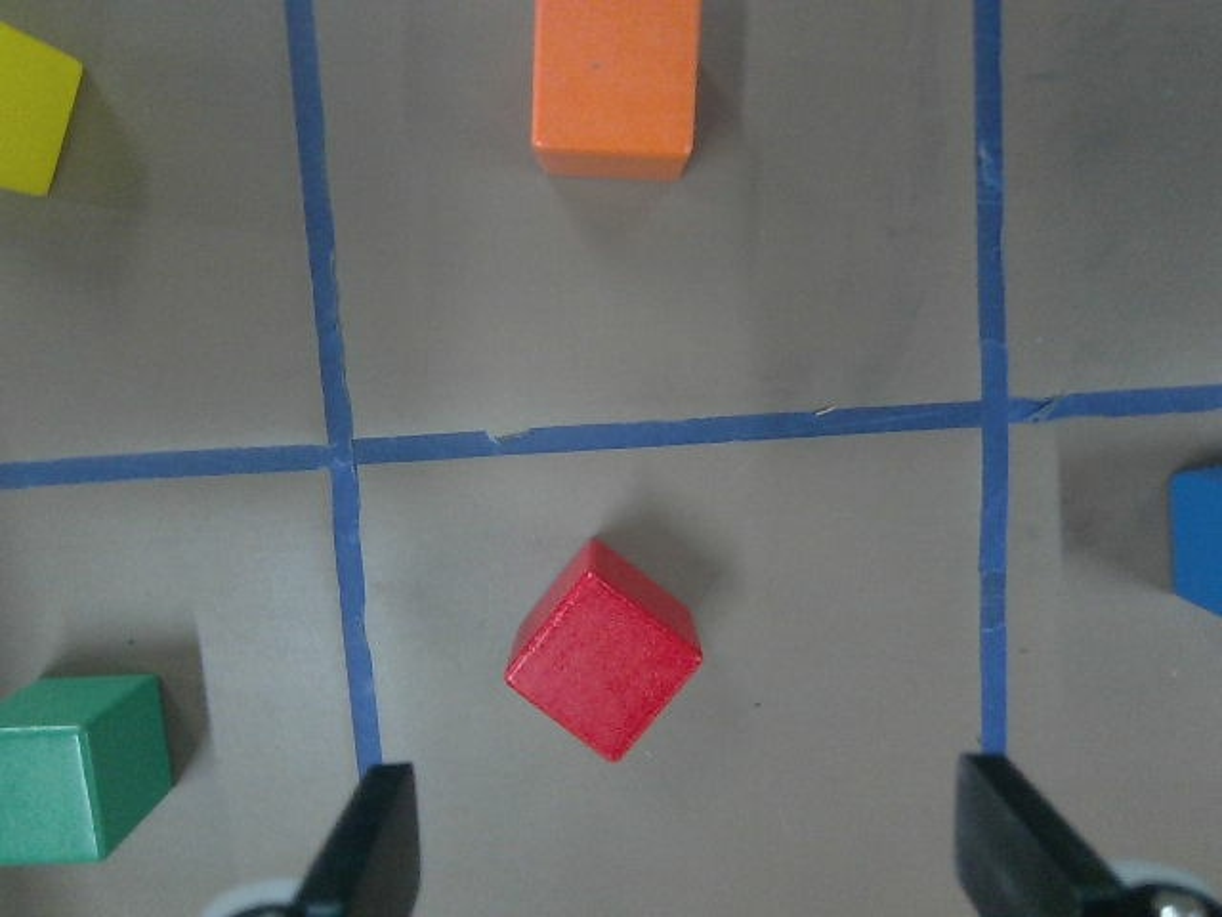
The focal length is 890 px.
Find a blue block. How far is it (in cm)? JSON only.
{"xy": [1194, 488], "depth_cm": 32.1}
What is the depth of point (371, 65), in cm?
31.1
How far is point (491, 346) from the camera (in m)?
0.326
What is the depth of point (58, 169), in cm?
31.4
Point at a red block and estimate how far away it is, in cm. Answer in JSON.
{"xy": [604, 654], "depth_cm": 29.1}
